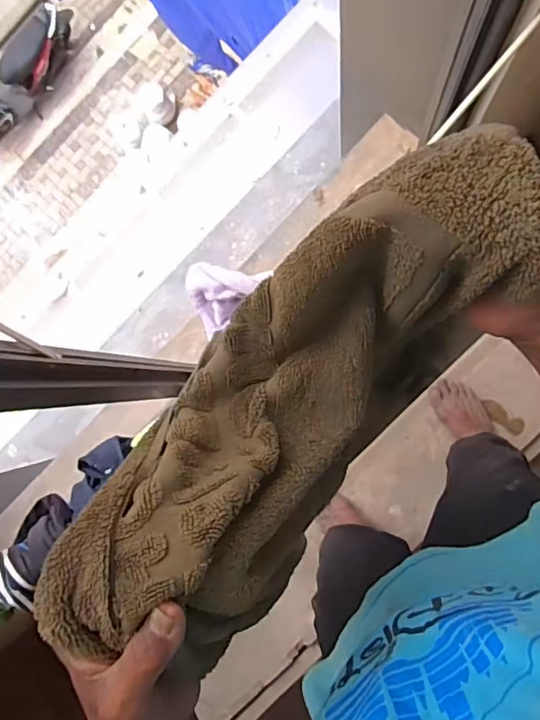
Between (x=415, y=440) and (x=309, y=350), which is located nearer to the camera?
(x=309, y=350)

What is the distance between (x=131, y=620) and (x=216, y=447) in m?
0.122

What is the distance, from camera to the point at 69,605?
27.2 cm

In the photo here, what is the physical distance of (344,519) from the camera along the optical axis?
1225 mm

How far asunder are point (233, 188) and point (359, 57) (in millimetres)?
1270

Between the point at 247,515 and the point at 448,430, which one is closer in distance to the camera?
the point at 247,515

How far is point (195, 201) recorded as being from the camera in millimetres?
2587

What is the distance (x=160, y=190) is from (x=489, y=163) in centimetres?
251.8

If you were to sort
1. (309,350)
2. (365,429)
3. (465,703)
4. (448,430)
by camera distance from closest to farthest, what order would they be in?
(465,703) → (309,350) → (448,430) → (365,429)

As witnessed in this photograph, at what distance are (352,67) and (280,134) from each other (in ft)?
3.907

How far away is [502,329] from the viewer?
349 mm

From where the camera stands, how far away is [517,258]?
0.897ft

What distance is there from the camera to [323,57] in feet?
7.884

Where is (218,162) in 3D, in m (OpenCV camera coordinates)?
(-0.234, -0.892, 2.580)

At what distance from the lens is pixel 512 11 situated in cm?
80.9

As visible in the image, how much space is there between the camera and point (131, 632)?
0.279 metres

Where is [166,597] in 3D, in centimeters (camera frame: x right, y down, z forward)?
(-5.2, 12.0, 27.3)

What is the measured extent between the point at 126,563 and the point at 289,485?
0.116 metres

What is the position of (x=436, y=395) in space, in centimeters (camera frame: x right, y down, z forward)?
(37.3, 8.0, 121.9)

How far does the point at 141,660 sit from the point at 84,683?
4.8 cm

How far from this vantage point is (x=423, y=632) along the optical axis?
0.346 metres

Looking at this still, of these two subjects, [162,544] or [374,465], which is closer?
[162,544]

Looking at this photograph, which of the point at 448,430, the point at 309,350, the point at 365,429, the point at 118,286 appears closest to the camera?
the point at 309,350
